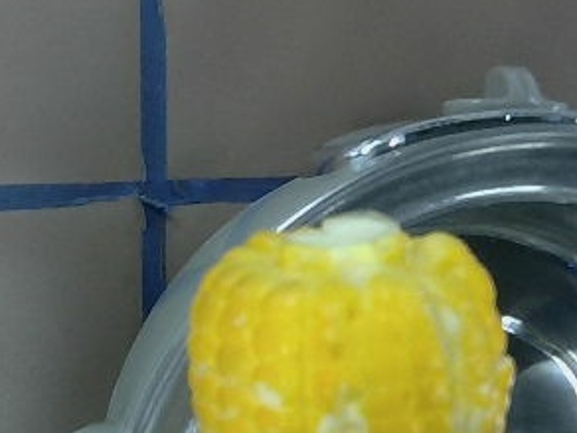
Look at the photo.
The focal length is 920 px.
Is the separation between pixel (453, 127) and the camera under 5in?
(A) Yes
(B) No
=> B
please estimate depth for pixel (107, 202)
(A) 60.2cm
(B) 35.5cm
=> B
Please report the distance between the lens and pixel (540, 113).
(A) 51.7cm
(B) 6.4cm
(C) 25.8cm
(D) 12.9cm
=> C
